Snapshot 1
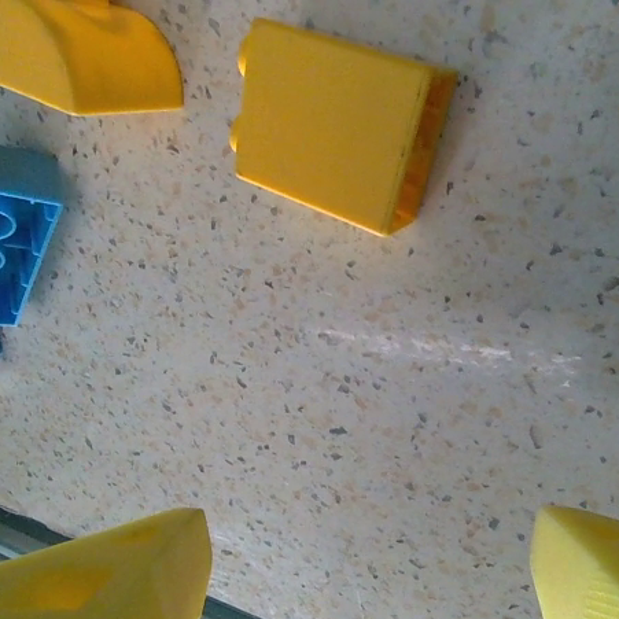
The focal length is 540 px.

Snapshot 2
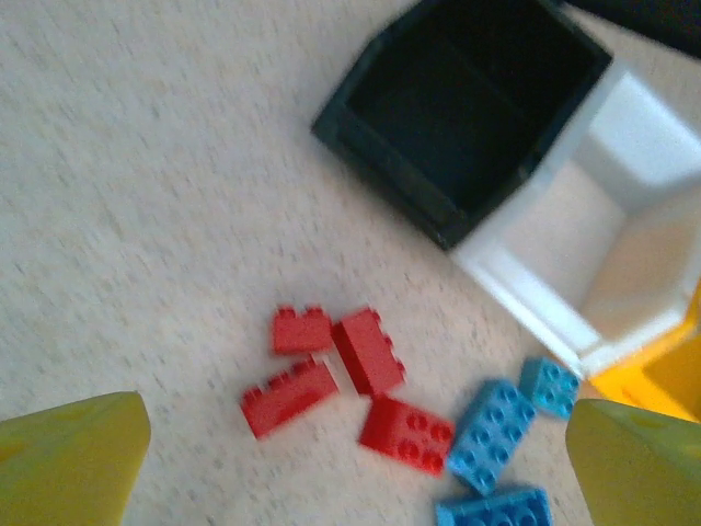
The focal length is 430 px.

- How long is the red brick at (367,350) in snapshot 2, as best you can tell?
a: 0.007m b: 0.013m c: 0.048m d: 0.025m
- c
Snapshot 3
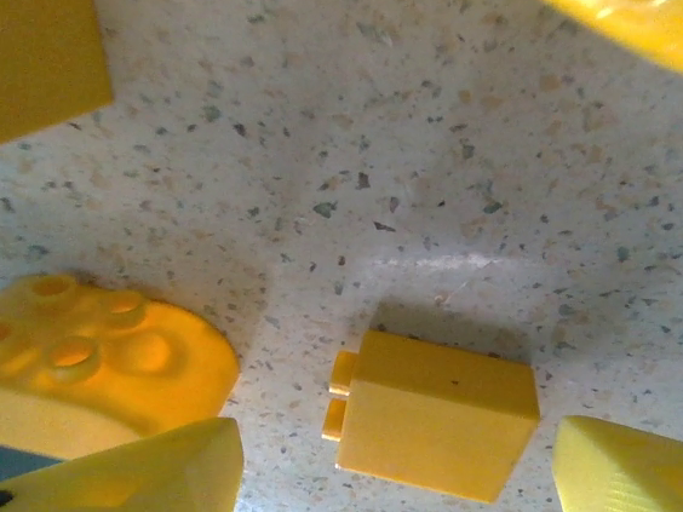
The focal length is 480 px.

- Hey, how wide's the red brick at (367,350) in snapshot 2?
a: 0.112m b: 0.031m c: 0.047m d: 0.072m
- b
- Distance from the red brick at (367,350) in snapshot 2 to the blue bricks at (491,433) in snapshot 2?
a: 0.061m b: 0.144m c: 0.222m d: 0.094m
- d
